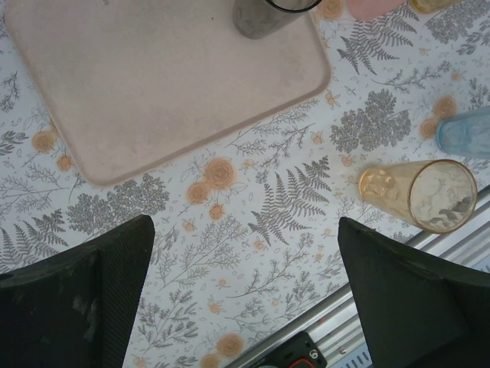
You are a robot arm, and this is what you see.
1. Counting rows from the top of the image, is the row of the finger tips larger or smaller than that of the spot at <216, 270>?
Smaller.
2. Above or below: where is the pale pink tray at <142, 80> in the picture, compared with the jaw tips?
Above.
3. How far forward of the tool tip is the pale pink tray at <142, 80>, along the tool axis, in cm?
About 28.9 centimeters.
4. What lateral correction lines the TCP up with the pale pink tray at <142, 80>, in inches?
5.6 inches left.
